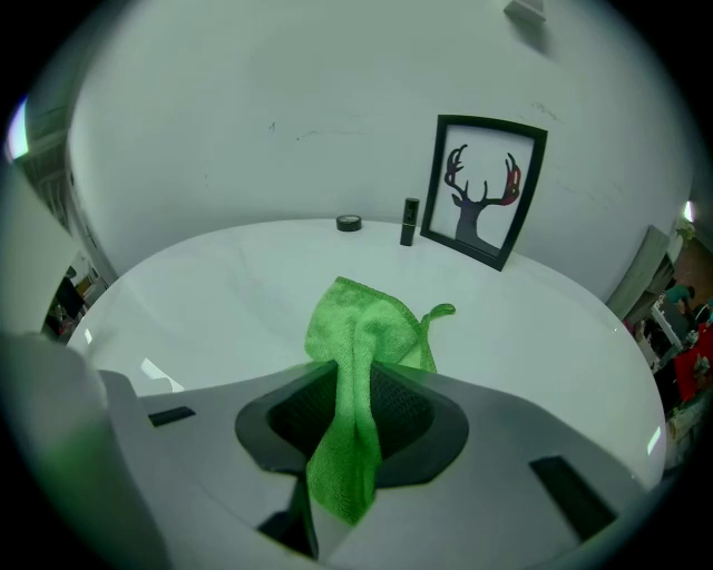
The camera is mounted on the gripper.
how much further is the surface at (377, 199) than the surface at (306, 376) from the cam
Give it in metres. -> 0.249 metres
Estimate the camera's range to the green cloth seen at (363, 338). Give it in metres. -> 0.117 metres
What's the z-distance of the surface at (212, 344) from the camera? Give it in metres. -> 0.131 metres
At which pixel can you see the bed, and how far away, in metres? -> no bed in view
